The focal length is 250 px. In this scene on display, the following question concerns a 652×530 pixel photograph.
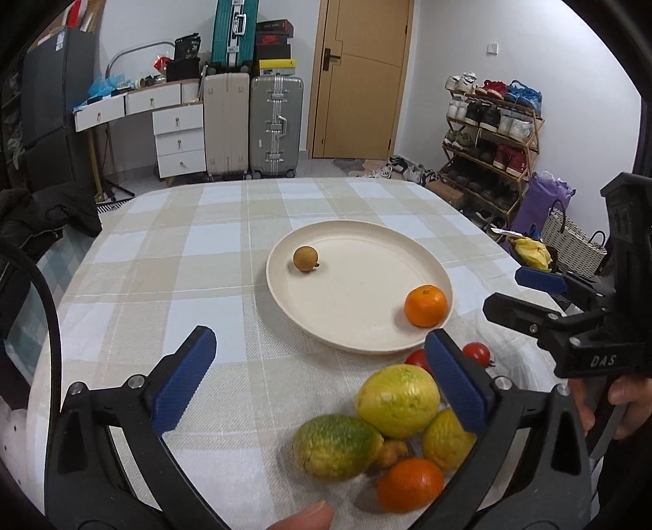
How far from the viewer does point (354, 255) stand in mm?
368

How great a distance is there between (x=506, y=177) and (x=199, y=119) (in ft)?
7.466

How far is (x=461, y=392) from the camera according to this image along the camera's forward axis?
0.227ft

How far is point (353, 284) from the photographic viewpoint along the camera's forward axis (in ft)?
1.056

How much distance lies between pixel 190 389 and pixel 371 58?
10.202ft

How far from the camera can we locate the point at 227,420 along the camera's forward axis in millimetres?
172

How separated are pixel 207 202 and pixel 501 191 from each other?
1.991 m

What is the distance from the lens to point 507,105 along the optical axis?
3.824ft

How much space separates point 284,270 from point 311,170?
7.140 feet

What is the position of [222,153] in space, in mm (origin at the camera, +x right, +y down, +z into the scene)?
(-743, -782, 1695)

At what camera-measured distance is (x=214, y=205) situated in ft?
1.563

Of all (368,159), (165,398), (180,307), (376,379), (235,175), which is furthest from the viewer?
(368,159)

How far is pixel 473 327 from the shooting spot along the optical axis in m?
0.275

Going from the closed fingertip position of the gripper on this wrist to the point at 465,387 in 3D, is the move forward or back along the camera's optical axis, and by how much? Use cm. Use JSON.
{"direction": "back", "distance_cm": 6.3}

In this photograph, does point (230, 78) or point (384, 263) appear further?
point (230, 78)

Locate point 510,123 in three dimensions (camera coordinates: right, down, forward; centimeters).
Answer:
(134.3, -93.0, 118.6)

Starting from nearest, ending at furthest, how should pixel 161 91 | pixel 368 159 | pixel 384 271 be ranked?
pixel 384 271 < pixel 161 91 < pixel 368 159

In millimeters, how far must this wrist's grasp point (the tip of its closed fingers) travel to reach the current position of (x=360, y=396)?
87

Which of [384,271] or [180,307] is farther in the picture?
[384,271]

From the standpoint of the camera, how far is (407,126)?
2730 millimetres

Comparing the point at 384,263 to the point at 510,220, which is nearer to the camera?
the point at 384,263

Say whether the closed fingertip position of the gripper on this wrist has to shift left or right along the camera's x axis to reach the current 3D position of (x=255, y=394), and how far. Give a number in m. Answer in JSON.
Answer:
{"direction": "left", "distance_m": 0.058}

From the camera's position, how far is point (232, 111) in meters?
1.516

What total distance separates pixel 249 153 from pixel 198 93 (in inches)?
25.63

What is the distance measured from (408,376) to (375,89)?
3055 millimetres

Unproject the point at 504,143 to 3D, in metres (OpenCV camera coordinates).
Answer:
(1.421, -0.865, 1.393)

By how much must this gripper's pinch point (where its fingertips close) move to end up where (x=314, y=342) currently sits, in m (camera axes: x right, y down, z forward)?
(-0.005, 0.056, 0.123)
